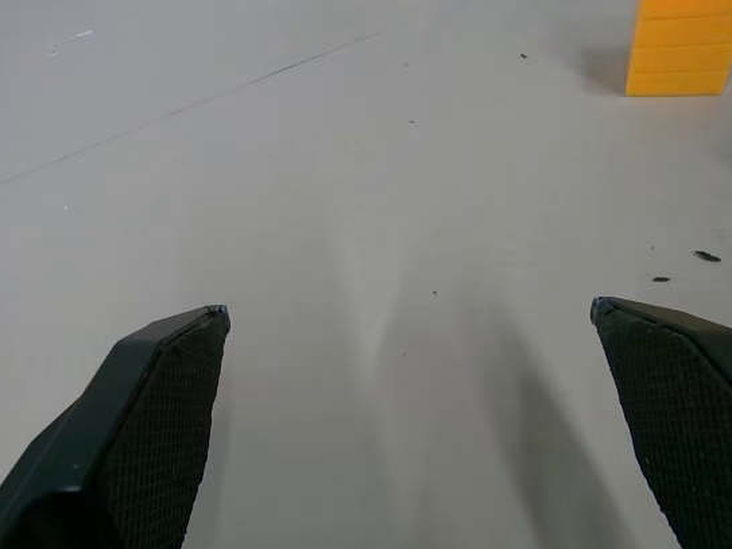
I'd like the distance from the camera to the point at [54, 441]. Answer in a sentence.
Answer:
The distance between the camera and the point at [54, 441] comes out to 5.9 cm.
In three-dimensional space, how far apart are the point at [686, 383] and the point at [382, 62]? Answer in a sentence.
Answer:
distance from the point at [686, 383] to the point at [382, 62] is roughly 23.5 cm
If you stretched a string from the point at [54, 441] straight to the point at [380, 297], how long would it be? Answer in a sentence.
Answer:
In the real scene, the point at [54, 441] and the point at [380, 297] are separated by 10.8 cm, point to point.
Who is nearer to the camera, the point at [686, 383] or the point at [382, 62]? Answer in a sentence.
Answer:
For the point at [686, 383] versus the point at [382, 62], closer to the camera is the point at [686, 383].
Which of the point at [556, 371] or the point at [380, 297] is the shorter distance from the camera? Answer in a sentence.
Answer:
Of the point at [556, 371] and the point at [380, 297], the shallower in depth is the point at [556, 371].
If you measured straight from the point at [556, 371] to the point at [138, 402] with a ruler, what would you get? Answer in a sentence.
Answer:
The Euclidean distance from the point at [556, 371] to the point at [138, 402] measures 9.9 cm.
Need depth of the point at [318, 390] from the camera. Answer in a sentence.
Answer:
In camera coordinates, the point at [318, 390] has a depth of 14.0 cm.
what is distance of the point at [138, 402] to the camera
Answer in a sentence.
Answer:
The range from the camera to the point at [138, 402] is 6.4 cm.
